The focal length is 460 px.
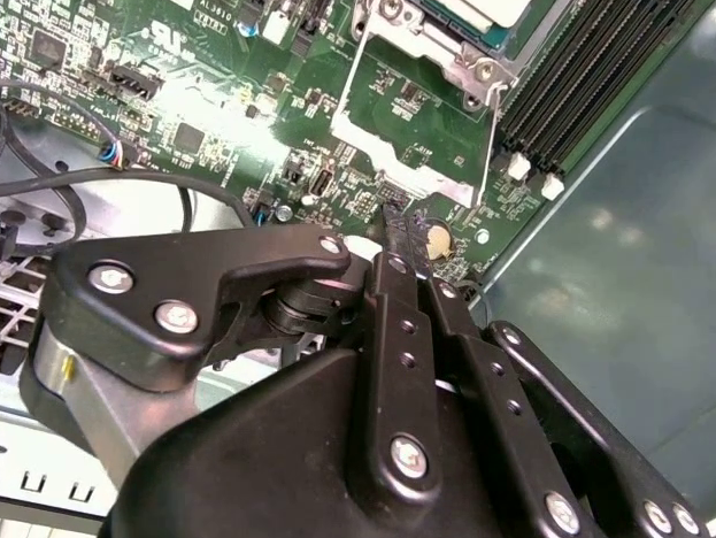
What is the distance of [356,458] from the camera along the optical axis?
2.51 inches

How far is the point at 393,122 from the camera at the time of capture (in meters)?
0.200

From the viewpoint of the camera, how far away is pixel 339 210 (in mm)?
222

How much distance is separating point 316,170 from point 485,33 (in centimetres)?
8.8

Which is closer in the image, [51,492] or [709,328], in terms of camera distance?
[709,328]

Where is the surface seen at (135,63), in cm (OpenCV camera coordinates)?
(-8.8, -8.1, 17.9)

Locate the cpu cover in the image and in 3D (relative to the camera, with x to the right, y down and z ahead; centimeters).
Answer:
(389, 155), at (1.0, -3.7, 15.1)

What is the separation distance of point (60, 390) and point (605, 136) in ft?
0.740

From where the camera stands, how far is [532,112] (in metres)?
0.199

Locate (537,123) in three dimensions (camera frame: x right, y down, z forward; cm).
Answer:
(7.9, -6.4, 20.0)

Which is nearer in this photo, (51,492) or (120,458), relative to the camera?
(120,458)

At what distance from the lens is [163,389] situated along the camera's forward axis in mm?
71

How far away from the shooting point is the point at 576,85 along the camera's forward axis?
195 millimetres

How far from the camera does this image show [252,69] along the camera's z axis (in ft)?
0.602

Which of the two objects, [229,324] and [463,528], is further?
[229,324]

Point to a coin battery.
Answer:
(435, 238)

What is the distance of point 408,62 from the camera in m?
0.186

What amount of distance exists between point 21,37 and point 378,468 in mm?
206

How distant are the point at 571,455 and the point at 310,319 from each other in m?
0.066
